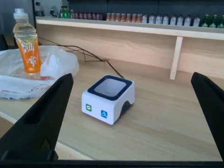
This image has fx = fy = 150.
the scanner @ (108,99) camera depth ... 336 mm.
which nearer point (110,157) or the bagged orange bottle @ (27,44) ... Point (110,157).
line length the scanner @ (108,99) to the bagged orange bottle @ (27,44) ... 386 mm.
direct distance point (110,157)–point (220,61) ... 493 mm.
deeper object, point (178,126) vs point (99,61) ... Point (99,61).
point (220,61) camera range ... 503 mm.
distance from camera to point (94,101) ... 344 mm.
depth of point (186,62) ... 568 mm.
